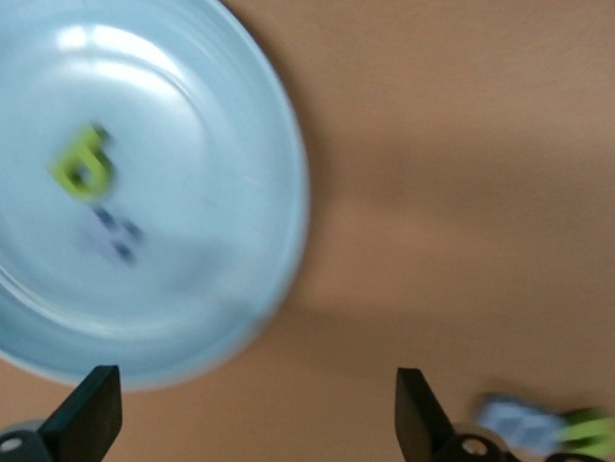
> Find a green letter and give the pixel. Answer missing if you can't see it.
(82, 161)
> Compute the depth of the point at (318, 136) in camera coordinates.
~0.211 m
> Which one is more distant from the lens: the point at (404, 72) or the point at (454, 396)?
the point at (454, 396)
